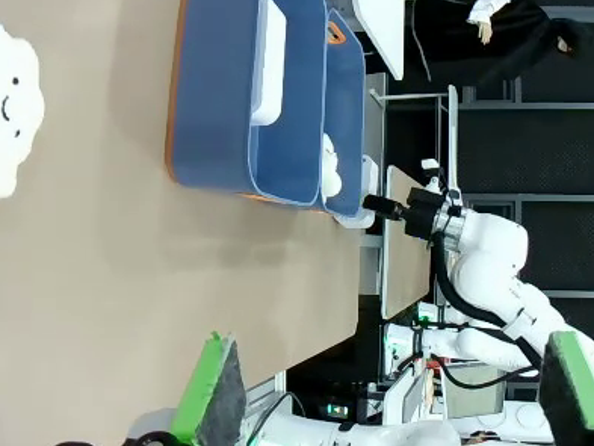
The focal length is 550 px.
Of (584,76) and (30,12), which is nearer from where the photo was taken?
(30,12)

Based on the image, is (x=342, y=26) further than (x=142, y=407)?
Yes

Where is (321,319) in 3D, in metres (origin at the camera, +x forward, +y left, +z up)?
(0.960, -0.041, -0.171)

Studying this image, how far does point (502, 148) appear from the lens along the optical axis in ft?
12.399

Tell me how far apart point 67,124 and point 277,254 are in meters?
0.429

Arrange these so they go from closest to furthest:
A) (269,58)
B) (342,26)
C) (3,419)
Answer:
(3,419)
(269,58)
(342,26)

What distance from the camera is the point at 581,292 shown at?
354.1cm

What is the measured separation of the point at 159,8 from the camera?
0.499 metres

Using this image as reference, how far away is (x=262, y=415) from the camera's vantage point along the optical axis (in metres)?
1.015

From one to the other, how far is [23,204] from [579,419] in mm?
364

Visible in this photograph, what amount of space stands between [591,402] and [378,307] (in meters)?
1.850

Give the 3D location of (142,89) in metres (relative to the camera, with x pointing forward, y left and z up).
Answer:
(0.484, 0.144, 0.120)

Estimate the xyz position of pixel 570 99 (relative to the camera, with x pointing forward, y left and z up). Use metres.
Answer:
(3.572, -1.978, 0.901)

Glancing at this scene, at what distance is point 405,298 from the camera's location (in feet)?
7.313

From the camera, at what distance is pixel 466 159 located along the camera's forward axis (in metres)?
3.889

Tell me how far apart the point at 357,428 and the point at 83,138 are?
30.78 inches

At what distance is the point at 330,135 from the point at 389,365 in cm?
142.2

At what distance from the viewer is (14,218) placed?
1.139 feet

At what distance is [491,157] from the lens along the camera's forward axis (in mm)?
3812

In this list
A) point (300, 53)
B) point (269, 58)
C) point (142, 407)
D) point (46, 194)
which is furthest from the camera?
point (300, 53)

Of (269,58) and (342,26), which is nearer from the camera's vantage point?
(269,58)

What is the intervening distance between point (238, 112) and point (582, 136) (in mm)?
3743

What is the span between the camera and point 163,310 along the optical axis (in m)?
0.523
